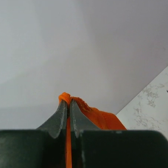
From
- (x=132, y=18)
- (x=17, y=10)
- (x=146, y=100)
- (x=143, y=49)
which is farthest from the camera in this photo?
(x=146, y=100)

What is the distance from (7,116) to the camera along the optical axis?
84.7 cm

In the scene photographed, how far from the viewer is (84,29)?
0.601 meters

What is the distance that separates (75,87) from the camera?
760mm

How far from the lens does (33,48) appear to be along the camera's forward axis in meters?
0.632

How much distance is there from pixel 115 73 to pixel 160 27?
264 mm

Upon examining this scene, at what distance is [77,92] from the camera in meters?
0.777

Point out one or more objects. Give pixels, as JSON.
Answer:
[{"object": "orange cloth", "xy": [101, 118]}]

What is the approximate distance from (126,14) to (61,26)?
0.259 metres

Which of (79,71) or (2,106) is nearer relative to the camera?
(79,71)

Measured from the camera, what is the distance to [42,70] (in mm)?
694

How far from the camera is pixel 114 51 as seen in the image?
2.171ft

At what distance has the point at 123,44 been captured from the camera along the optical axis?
647 mm

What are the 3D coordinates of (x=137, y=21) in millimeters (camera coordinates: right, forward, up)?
(213, 597, 253)

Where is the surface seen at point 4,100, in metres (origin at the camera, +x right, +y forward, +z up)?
(-0.454, 0.780, -0.094)

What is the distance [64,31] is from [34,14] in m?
0.135

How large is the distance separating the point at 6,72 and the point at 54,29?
32.8cm
